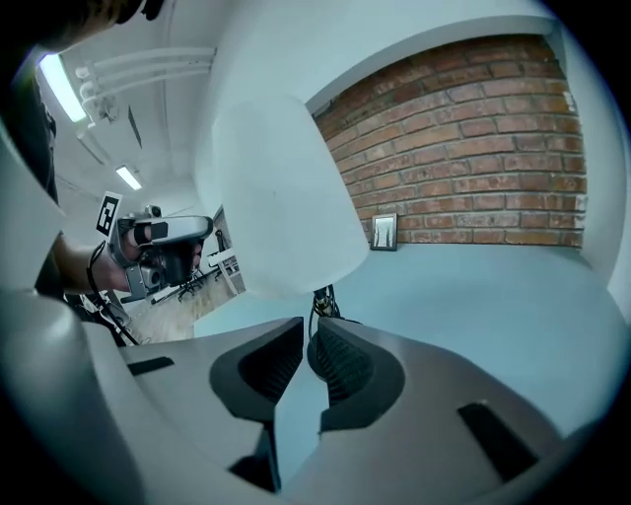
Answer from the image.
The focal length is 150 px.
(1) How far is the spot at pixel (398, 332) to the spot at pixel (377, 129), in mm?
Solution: 669 mm.
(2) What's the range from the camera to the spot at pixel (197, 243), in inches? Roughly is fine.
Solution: 7 in.
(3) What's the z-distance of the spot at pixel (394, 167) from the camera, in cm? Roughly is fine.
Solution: 49 cm.
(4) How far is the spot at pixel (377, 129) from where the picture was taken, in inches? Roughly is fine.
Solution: 18 in.
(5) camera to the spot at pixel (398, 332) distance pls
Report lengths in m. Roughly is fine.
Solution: 0.27 m.
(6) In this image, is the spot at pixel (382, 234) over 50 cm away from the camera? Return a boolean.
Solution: True
